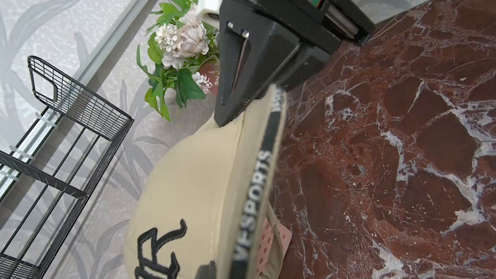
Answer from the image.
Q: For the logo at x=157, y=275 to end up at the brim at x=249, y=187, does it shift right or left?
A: Right
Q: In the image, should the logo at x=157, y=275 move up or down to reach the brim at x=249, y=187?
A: Up
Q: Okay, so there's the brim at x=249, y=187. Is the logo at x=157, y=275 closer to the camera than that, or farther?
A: Farther
